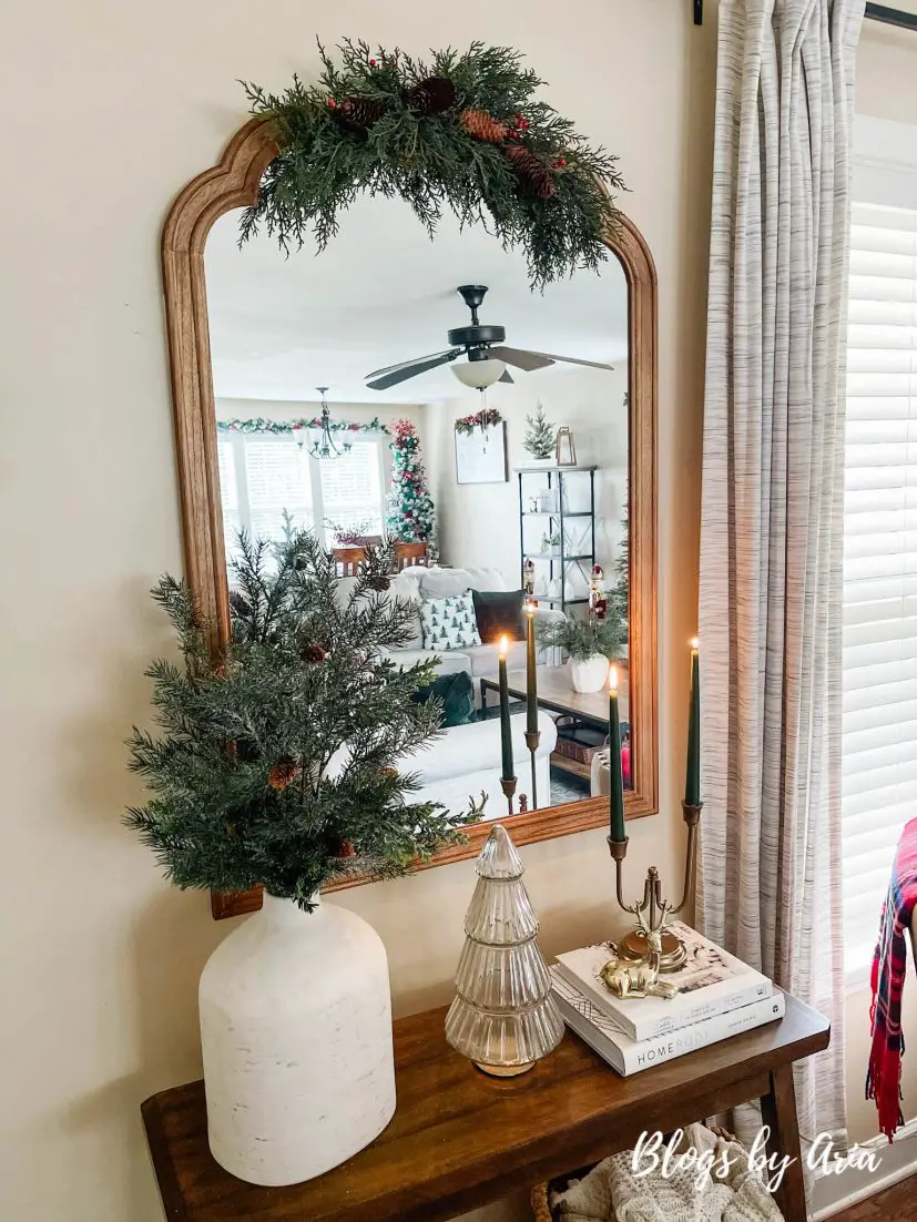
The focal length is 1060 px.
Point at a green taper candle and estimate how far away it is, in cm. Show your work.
Location: (614, 763)
Endpoints: (611, 668), (619, 842)
Size in pixels = sqrt((619 - 611)^2 + (842 - 668)^2) = 174 px
Real size: about 22.4 cm
Depth = focal length * real size / size in pixels = 1060 * 22.4 / 174 = 136.5 cm
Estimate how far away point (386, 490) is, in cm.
131.1
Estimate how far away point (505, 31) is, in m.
1.35
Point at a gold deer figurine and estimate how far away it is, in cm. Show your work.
Location: (639, 971)
Endpoints: (622, 998), (660, 929)
Size in pixels = sqrt((660 - 622)^2 + (998 - 929)^2) = 79 px
Real size: about 10.0 cm
Depth = focal length * real size / size in pixels = 1060 * 10.0 / 79 = 134.2 cm
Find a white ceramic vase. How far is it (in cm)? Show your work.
Location: (295, 1044)
Endpoints: (283, 1183), (307, 914)
Size in pixels = sqrt((307 - 283)^2 + (1183 - 914)^2) = 270 px
Real size: about 29.0 cm
Depth = focal length * real size / size in pixels = 1060 * 29.0 / 270 = 113.9 cm
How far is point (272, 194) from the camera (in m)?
1.23
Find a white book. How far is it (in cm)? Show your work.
Location: (660, 1045)
Endpoints: (568, 1026), (783, 1016)
Size in pixels = sqrt((783 - 568)^2 + (1026 - 1016)^2) = 215 px
Real size: about 26.8 cm
Depth = focal length * real size / size in pixels = 1060 * 26.8 / 215 = 132.1 cm
